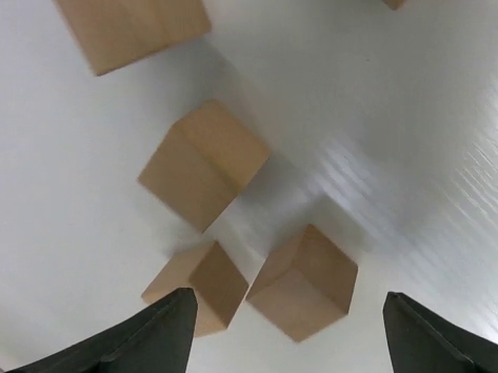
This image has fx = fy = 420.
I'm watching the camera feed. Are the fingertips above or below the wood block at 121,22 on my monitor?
In the photo, the fingertips are below the wood block at 121,22.

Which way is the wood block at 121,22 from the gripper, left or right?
Left, no doubt.

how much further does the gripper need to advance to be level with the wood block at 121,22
About 4.0 cm.

